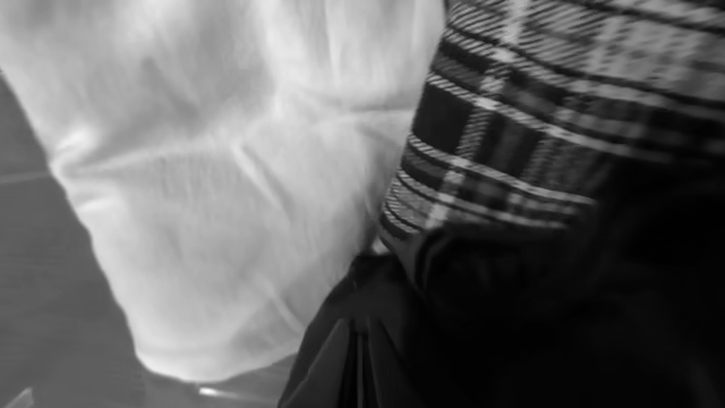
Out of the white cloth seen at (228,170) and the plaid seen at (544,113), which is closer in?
the plaid
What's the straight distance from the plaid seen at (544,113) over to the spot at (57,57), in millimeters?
159 mm
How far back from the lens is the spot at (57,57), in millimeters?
123 mm
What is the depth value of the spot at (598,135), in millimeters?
104 mm
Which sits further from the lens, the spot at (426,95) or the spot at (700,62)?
the spot at (426,95)
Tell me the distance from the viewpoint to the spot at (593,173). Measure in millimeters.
111 mm
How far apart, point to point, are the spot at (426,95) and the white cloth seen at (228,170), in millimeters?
82 mm
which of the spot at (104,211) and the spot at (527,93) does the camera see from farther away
the spot at (104,211)
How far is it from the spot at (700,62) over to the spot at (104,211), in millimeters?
191 mm
